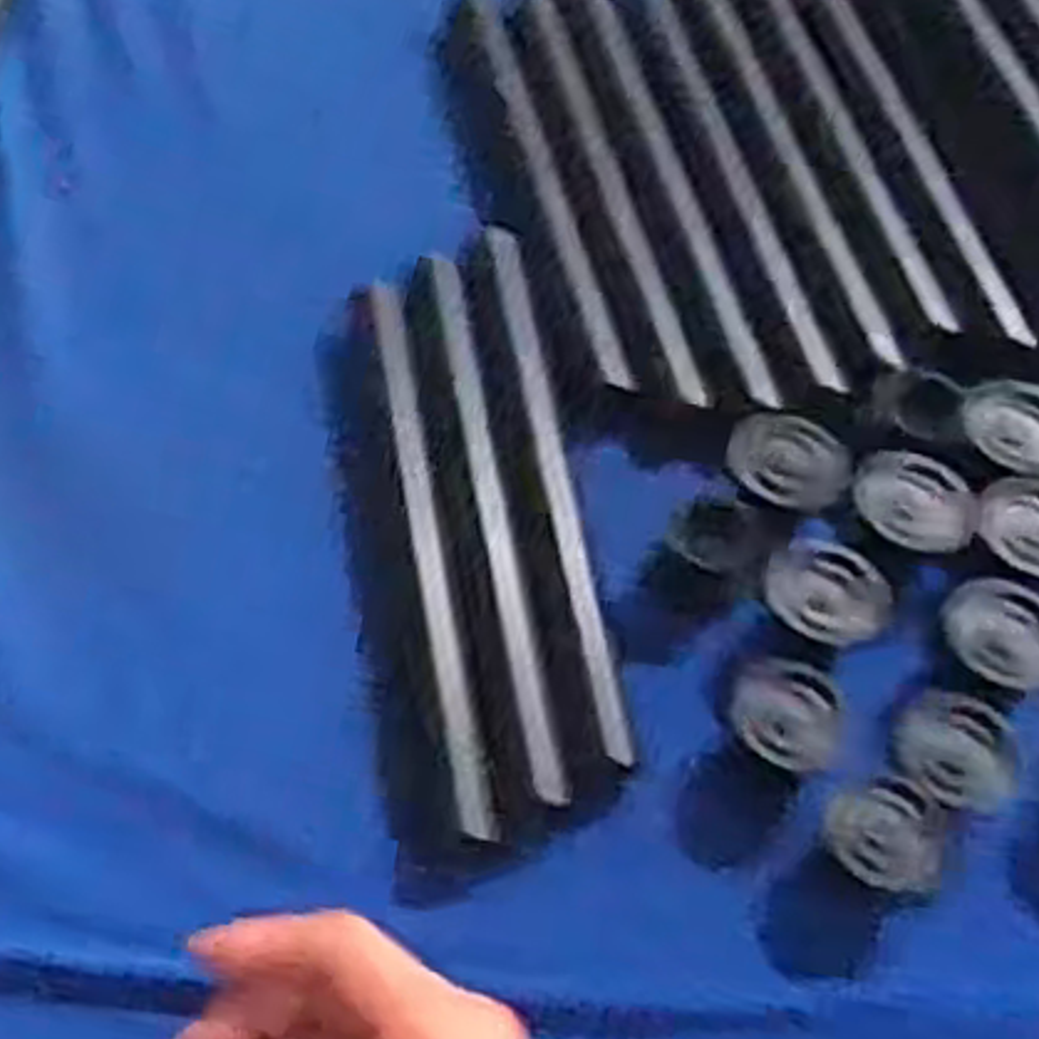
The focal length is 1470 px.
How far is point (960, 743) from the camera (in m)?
0.458
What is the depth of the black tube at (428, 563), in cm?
53.1
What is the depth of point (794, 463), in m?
0.516
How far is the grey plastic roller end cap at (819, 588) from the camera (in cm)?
49.0
